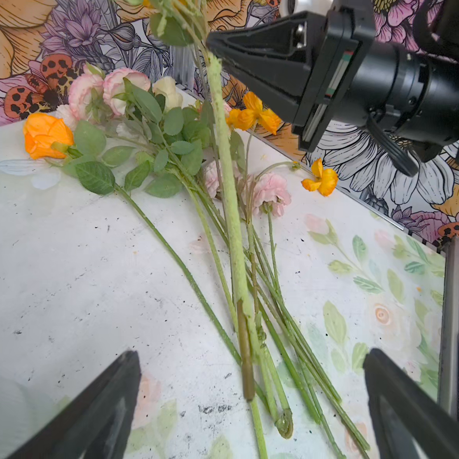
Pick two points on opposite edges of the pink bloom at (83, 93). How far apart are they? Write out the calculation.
True span ≈ 6.4 cm
Endpoints: (73, 112), (94, 75)
Span in pixels = sqrt((94 - 73)^2 + (112 - 75)^2) = 43 px
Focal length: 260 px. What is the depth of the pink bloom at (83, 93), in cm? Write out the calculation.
Depth = focal length * true span / span in pixels = 260 * 6.4 / 43 = 38.7 cm
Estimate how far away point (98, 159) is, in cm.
38.8
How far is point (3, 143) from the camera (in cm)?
38.9
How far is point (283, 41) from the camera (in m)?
0.201
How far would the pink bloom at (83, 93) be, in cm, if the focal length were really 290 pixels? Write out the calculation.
Depth = focal length * true span / span in pixels = 290 * 6.4 / 43 = 43.2 cm
